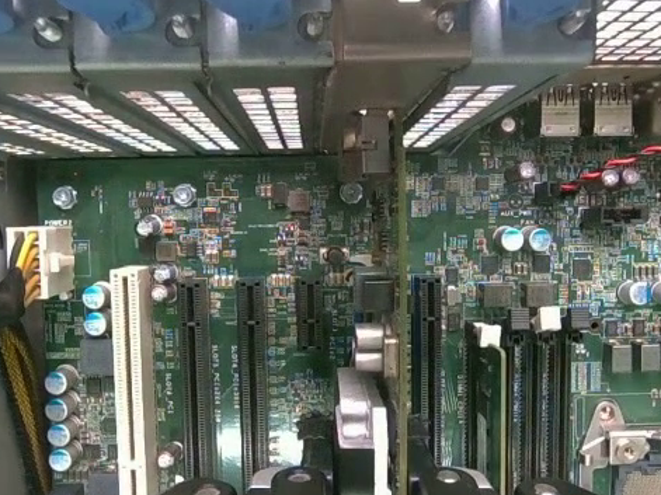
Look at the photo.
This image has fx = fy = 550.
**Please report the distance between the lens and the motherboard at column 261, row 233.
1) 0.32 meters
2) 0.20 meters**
2) 0.20 meters

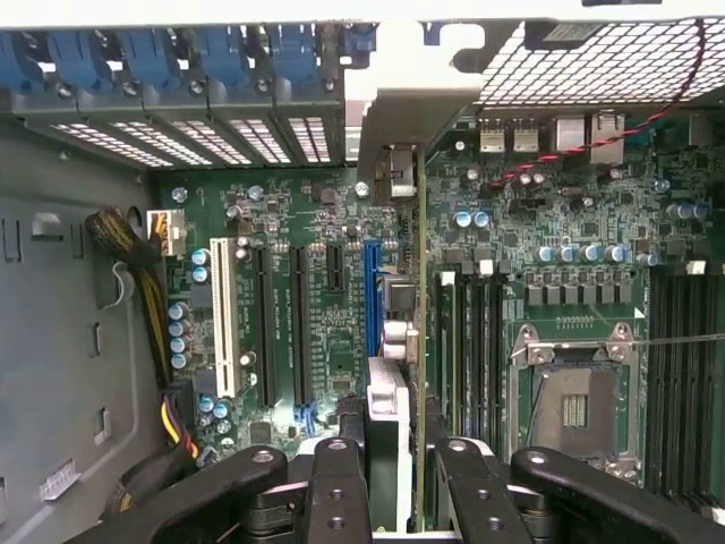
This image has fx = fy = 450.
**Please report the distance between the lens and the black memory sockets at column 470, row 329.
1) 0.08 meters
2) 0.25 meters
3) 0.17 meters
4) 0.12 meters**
2) 0.25 meters

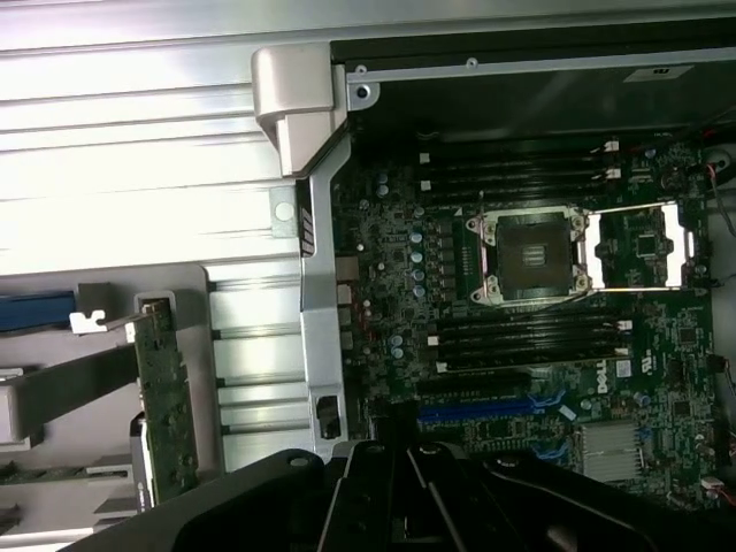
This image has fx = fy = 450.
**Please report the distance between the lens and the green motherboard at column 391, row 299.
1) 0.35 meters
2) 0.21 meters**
1) 0.35 meters

